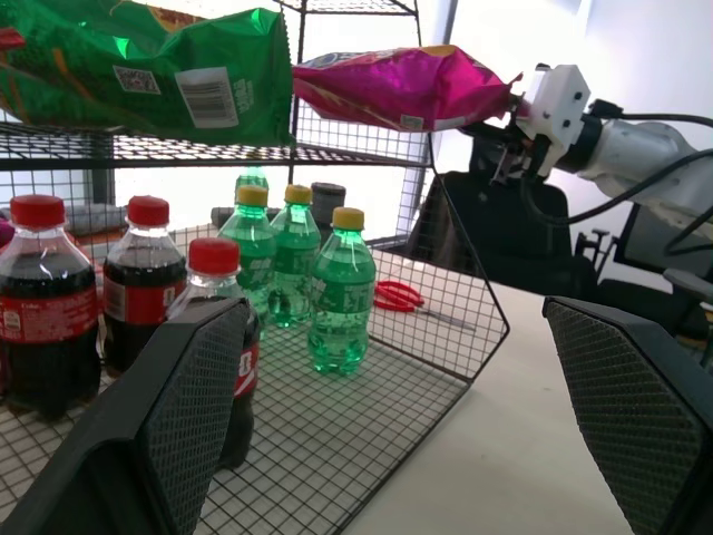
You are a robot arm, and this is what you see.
What's the distance to pixel <270, 126> from the camera position? Measure in centimeters.
Answer:
around 24.4 cm
how far away is pixel <429, 408> from the camera in this shot
Measure in centimeters.
Answer:
around 40.4 cm
Estimate how far from the lens pixel <283, 283> is. Measure in centimeters.
Answer:
around 48.3 cm
Check whether the distance from the camera to pixel <215, 44> exceeds 8 cm.
Answer:
yes
depth from camera for pixel <568, 105>
Measure in centimeters.
Answer:
around 32.1 cm
From where this photo was taken, how far away is pixel <647, 479>? Measure in centimeters.
Answer:
around 6.8 cm
